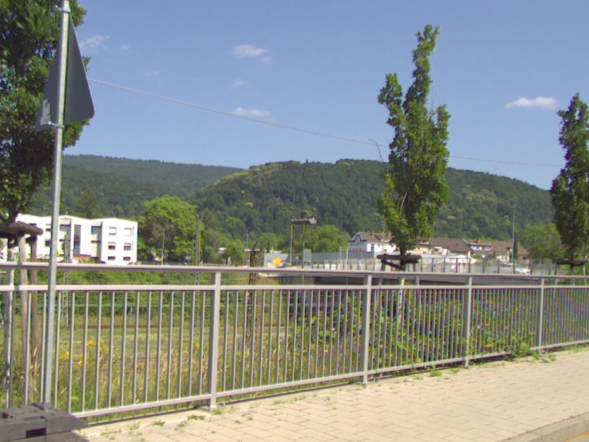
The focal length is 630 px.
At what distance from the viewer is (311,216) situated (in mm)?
34102

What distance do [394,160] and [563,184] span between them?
668cm

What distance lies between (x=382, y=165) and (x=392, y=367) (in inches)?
172

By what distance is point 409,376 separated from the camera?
8.38 metres

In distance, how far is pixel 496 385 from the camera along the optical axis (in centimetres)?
803

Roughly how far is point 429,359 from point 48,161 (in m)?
6.02

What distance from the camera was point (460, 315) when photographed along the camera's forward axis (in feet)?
36.9

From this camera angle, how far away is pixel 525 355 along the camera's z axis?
10.7 meters

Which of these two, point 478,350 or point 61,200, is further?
point 478,350

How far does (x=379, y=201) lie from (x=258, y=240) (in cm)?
2903

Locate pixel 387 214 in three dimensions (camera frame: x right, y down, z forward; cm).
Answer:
(149, -9, 1112)

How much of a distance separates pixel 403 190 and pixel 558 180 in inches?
263

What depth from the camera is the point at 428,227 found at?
11039mm

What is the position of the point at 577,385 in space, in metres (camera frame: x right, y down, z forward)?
(3.38, 1.95, 8.38)

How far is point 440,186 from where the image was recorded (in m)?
11.6

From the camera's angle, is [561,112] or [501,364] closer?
[501,364]

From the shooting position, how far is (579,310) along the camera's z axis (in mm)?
12533

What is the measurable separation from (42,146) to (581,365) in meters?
8.23

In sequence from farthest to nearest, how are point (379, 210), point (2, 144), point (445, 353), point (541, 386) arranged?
point (379, 210)
point (445, 353)
point (541, 386)
point (2, 144)

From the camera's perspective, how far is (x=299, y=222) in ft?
115

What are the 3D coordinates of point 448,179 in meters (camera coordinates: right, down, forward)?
(2.51, -0.65, 11.44)

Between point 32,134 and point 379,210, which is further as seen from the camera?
point 379,210

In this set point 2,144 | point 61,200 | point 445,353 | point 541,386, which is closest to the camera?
point 61,200
